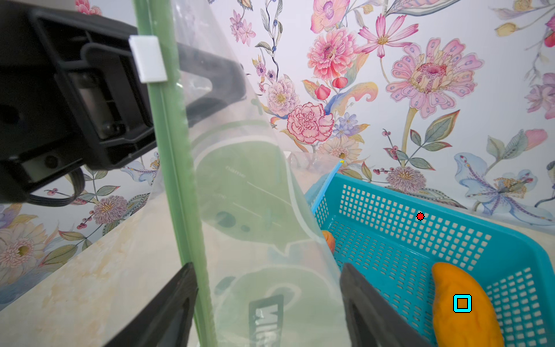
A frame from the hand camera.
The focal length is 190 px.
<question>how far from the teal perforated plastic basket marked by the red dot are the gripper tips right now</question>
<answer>It measures 41.7 centimeters.</answer>
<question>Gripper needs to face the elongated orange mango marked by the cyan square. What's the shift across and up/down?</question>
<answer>Approximately 27.6 centimeters to the right and 20.3 centimeters down.</answer>
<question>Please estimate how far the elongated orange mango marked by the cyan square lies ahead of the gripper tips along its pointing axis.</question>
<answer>Close to 10.9 centimeters.</answer>
